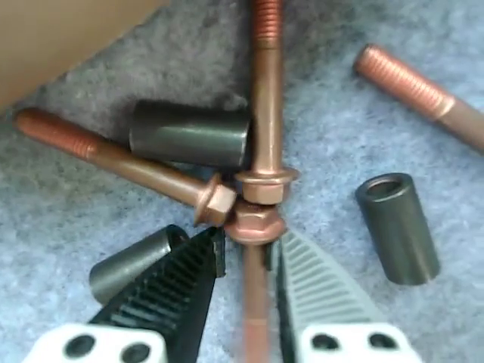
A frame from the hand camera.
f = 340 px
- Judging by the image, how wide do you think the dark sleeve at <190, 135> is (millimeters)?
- 16 millimeters.
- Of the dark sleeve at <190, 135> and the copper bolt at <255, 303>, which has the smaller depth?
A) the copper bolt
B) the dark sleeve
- B
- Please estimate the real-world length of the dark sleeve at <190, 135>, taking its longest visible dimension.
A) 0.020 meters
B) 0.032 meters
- B
